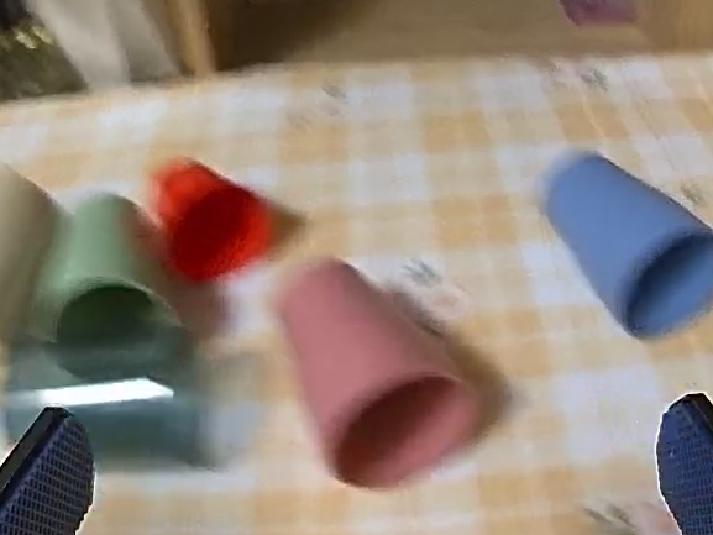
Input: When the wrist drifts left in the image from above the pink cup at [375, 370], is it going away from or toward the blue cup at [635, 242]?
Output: away from
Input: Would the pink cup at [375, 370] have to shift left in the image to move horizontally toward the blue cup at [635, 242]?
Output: no
